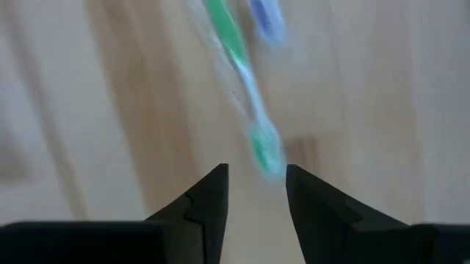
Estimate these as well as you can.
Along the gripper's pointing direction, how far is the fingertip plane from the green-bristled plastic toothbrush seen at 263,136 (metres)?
approximately 0.04 m
